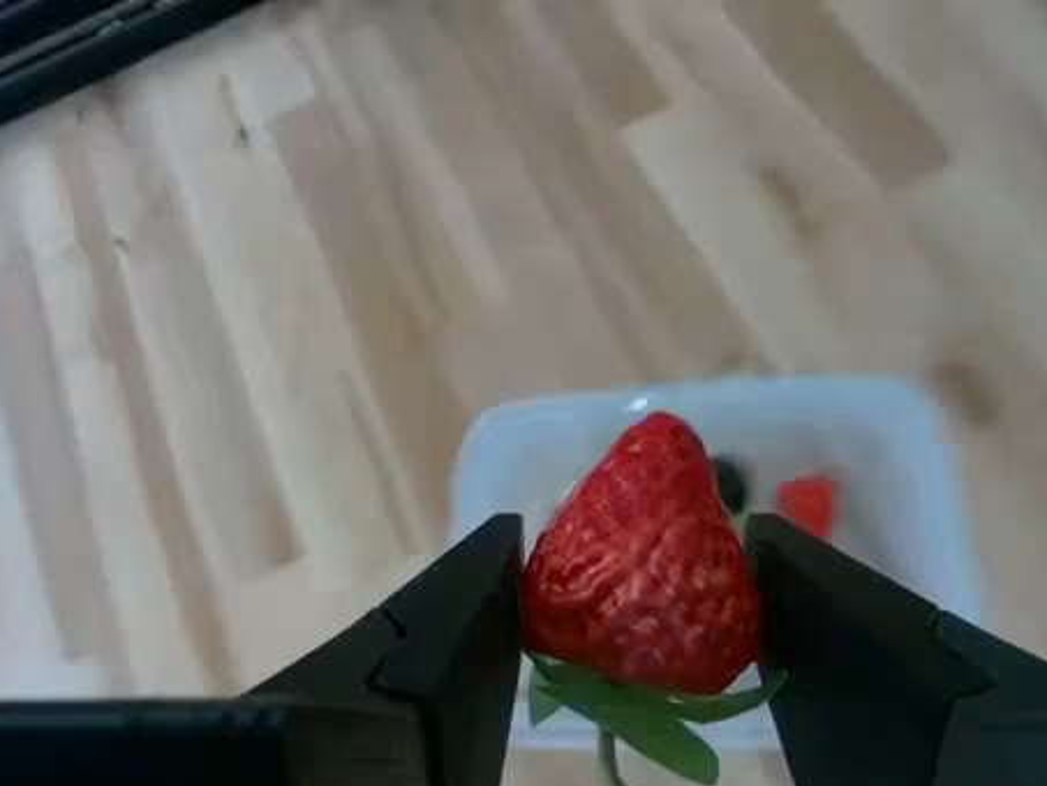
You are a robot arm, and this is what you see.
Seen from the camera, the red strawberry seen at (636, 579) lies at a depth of nine centimetres.
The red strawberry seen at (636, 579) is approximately three centimetres in width.
